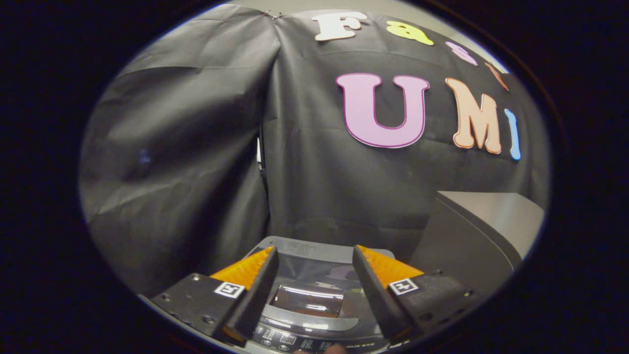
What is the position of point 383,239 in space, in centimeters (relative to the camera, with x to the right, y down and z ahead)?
(16.7, 16.5, 36.9)

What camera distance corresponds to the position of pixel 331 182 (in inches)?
14.26

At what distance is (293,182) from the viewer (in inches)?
14.67

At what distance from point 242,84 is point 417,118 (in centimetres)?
40.7

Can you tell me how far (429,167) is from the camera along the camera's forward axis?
0.30 metres

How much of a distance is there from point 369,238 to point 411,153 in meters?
0.26

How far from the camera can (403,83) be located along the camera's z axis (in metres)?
0.26

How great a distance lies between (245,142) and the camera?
1.126 feet

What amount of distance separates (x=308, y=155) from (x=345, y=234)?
239mm

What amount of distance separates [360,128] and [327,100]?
103 millimetres

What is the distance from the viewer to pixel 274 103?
1.036 feet

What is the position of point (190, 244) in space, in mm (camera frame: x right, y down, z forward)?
(-290, 159, 253)

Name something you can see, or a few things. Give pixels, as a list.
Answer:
- grey box-shaped cabinet (484,228)
- curved control panel (287,340)
- washing machine (314,307)

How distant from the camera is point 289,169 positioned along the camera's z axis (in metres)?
0.36

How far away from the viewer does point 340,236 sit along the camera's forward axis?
39.0 centimetres

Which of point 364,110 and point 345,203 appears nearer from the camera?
point 364,110
